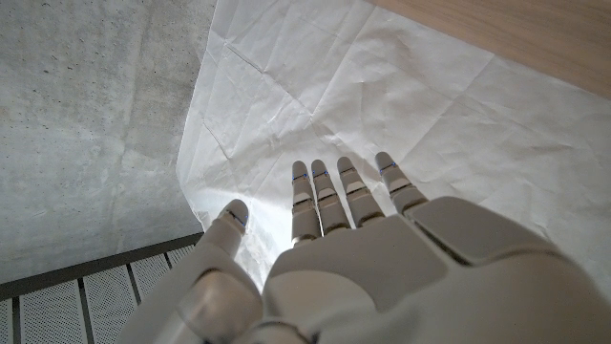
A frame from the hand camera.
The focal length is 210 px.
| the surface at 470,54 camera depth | 14 inches. |
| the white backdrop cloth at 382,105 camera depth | 16 inches. |
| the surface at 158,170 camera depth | 44 inches. |
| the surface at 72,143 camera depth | 32 inches. |
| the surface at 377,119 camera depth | 16 inches. |
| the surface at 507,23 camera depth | 10 inches. |
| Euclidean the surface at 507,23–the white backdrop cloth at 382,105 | 7 inches. |
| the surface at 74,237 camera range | 41 inches. |
